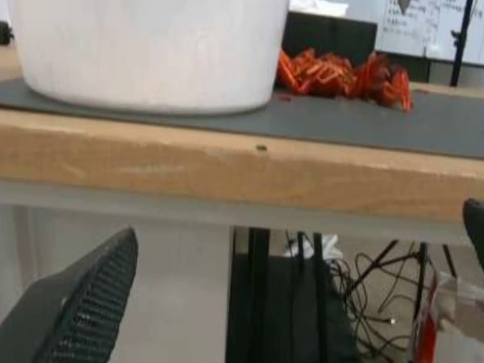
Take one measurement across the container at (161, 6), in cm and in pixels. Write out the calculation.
True span ≈ 18.0 cm
Endpoints: (8, 6), (287, 6)
Span in the image = 287 - 8 = 279 px
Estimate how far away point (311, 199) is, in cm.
21.0
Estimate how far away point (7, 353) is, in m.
0.07
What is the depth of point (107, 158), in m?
0.20
